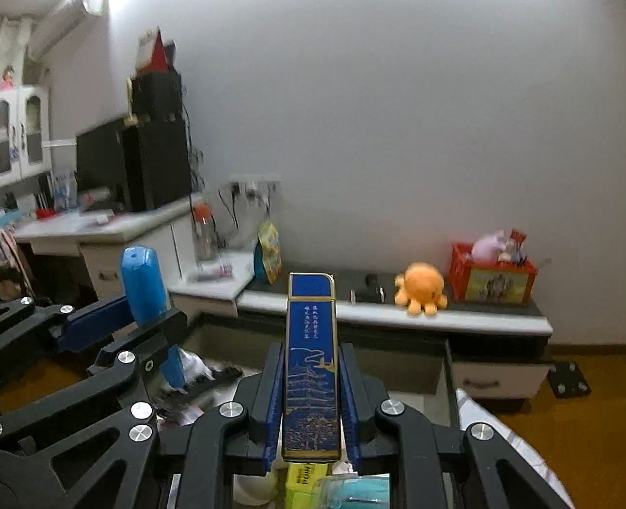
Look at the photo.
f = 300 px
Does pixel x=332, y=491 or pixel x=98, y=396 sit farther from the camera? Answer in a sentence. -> Between pixel x=98, y=396 and pixel x=332, y=491, the one that lies farther from the camera is pixel x=332, y=491.
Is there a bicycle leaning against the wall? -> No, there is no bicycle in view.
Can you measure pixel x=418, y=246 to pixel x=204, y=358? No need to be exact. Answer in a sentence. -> The distance from pixel x=418, y=246 to pixel x=204, y=358 is 1.04 meters.
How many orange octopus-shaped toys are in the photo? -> Just one.
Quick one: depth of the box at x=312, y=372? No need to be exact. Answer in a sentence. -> The distance between the camera and the box at x=312, y=372 comes out to 0.10 meters.
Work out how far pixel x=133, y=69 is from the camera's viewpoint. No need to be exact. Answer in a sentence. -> The distance between the lens and pixel x=133, y=69 is 1.16 meters.
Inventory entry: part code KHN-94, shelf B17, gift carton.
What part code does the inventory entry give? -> KHN-94
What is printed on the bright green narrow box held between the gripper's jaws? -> The box between the jaws is dark blue rather than green, and it has gold writing and a gold picture of a building on it.
